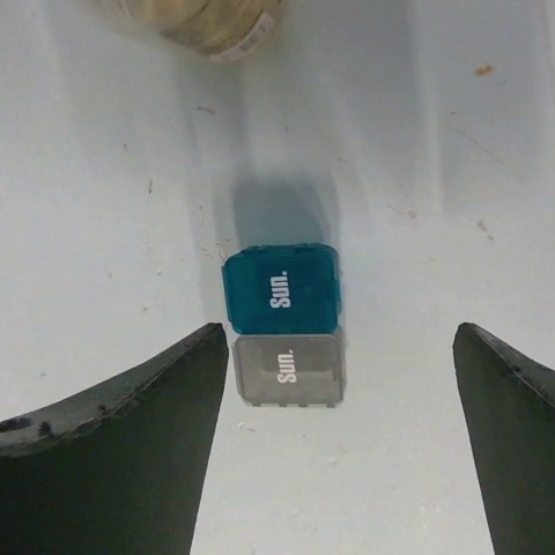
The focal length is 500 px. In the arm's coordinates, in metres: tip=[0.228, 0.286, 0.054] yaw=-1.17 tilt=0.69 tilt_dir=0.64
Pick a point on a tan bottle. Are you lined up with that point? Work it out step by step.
Tan bottle: pixel (221, 28)
Spot straight below the gripper: (363, 300)
Offset right in the picture ≈ -0.035 m
Offset up in the picture ≈ 0.089 m
Picture right, in the arm's axes = (cos(yaw), sin(yaw)) = (cos(-1.17), sin(-1.17)) = (0.390, -0.921)
Picture up, in the arm's axes = (-sin(yaw), cos(yaw)) = (0.921, 0.390)
Move = offset right × picture right + offset up × picture up = -0.035 × (0.390, -0.921) + 0.089 × (0.921, 0.390) = (0.068, 0.067) m
Target = tip + move = (0.228, 0.286) + (0.068, 0.067) = (0.296, 0.353) m
Distance to move = √(0.068² + 0.067²) = 0.095 m
Lined up (within 0.02 m)? 0.095 ≥ 0.02, so no
